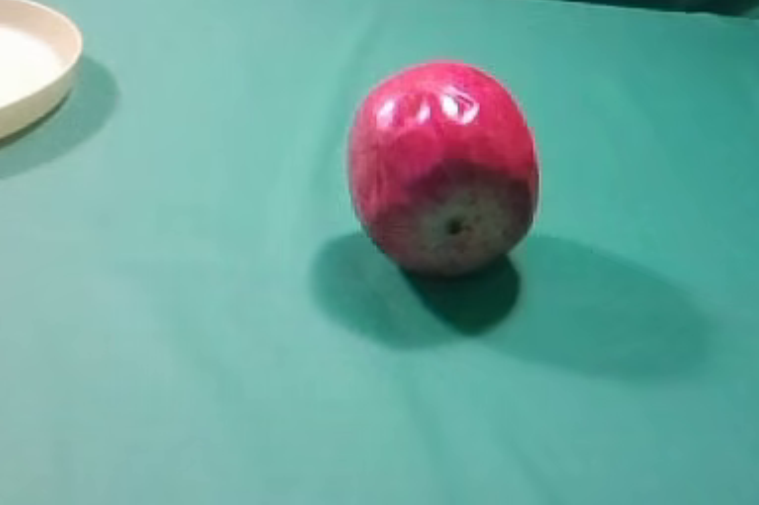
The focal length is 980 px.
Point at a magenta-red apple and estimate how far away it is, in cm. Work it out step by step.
Location: (444, 165)
Opposite edges: (443, 62), (443, 274)
Size in pixels = 274 - 62 = 212 px
Physical size ≈ 8.1 cm
Depth = focal length × physical size / size in pixels = 980 × 8.1 / 212 = 37.4 cm
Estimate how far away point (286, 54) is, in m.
0.569
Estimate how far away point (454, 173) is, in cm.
35.6
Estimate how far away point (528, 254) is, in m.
0.420
